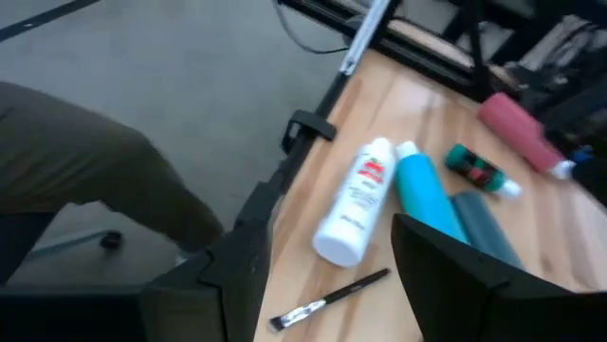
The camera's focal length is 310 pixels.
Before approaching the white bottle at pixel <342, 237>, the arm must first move 0.9 in right and 3.6 in down.
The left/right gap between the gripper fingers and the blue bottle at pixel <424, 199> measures 4.7 in right.
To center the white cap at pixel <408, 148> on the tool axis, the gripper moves 4.6 in right and 1.9 in down.
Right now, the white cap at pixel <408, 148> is 11.6 in from the gripper tips.
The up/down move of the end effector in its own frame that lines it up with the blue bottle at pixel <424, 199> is 3.5 in down.
